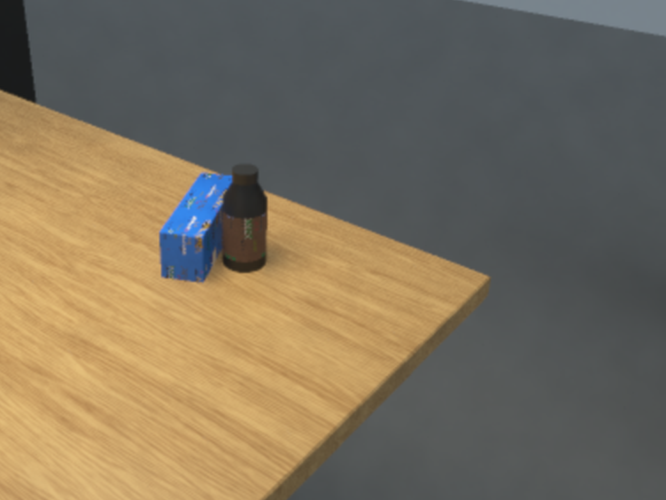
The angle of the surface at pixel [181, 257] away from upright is 0 deg.
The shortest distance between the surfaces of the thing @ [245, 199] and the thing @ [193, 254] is 7 millimetres.
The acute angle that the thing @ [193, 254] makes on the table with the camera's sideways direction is 82 deg.
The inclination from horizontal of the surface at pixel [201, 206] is 0 deg.
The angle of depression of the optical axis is 31 deg.
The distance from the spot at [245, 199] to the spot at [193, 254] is 84 millimetres.
